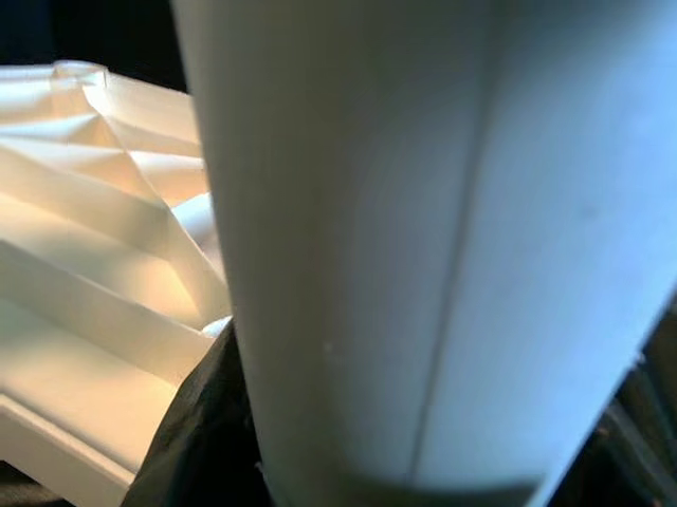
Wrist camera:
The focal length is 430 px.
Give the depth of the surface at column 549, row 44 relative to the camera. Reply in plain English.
Along the camera's viewing axis, the surface at column 549, row 44 is 1.5 in out.
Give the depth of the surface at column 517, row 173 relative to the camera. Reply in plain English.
Along the camera's viewing axis, the surface at column 517, row 173 is 1.7 in out.
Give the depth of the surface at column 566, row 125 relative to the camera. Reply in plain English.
Along the camera's viewing axis, the surface at column 566, row 125 is 1.7 in out.
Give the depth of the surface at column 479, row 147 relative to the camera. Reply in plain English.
Along the camera's viewing axis, the surface at column 479, row 147 is 1.7 in out.
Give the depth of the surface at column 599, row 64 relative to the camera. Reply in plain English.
Along the camera's viewing axis, the surface at column 599, row 64 is 1.6 in out.
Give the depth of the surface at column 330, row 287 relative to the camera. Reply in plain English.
Along the camera's viewing axis, the surface at column 330, row 287 is 2.0 in out.
